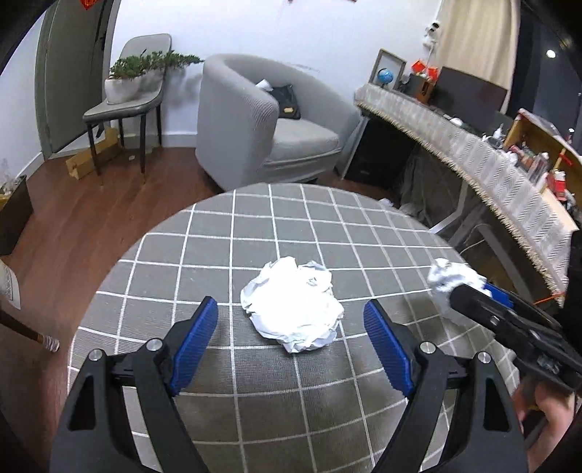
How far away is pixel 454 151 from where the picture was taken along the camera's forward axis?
672mm

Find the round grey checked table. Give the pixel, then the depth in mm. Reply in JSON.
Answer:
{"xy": [254, 226], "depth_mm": 210}

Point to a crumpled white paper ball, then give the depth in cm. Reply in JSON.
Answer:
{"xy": [294, 307], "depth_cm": 12.1}

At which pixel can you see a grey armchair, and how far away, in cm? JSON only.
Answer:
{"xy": [265, 123], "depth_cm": 62.6}

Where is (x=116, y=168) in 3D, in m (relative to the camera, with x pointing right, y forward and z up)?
(-1.057, 1.009, 0.445)

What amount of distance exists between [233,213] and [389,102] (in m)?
1.270

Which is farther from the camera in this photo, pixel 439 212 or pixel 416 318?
pixel 439 212

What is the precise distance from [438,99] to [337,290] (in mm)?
1683

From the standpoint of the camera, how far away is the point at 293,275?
0.131 m

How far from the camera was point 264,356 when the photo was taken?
0.430ft

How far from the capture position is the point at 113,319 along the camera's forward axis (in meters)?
0.113

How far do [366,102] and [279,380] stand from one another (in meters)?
1.553

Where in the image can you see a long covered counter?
(473, 153)

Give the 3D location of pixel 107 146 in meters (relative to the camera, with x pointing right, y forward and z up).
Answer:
(-1.154, 0.975, 0.600)

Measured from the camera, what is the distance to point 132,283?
0.136 m

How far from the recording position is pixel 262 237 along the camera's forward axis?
20.3cm

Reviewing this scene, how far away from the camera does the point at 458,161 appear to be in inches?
26.16

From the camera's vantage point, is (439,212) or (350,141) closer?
(439,212)

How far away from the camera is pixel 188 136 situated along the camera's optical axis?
127.0cm

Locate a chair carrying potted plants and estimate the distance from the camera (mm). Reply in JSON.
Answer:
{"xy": [127, 95], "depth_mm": 722}

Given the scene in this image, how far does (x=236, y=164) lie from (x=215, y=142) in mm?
166

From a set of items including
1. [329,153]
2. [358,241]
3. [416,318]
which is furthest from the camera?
[329,153]
